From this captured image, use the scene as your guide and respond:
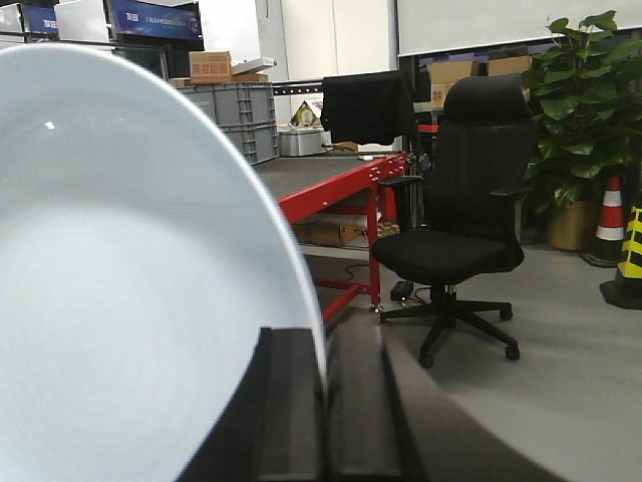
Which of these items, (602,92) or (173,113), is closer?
(173,113)

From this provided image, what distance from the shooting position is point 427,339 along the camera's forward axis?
2.080 metres

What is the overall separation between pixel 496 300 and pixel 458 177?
2.350 feet

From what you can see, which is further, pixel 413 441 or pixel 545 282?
pixel 545 282

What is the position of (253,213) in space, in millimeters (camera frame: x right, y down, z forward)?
(-18, -3, 137)

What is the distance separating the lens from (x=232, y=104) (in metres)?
2.420

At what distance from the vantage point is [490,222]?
218.0cm

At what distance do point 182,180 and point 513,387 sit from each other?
6.442 feet

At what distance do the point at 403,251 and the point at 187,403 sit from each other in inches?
77.72

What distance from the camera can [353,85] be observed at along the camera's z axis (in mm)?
2599

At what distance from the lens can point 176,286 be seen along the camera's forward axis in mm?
158

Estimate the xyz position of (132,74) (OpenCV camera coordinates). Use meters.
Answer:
(-0.053, -0.043, 0.142)

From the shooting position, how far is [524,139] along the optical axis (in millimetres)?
2119

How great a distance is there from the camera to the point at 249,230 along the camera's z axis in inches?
5.57

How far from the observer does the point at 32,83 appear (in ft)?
0.507

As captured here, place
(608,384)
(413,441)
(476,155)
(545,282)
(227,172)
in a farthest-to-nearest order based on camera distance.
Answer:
1. (545,282)
2. (476,155)
3. (608,384)
4. (227,172)
5. (413,441)

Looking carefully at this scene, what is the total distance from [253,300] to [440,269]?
179.0 centimetres

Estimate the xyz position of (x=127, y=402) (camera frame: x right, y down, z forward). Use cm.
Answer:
(-6.1, 5.7, 16.0)

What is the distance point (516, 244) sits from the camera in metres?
2.091

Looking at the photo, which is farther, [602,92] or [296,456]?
[602,92]

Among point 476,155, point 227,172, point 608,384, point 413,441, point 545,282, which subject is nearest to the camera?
point 413,441

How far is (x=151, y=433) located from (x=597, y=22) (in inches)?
128.76
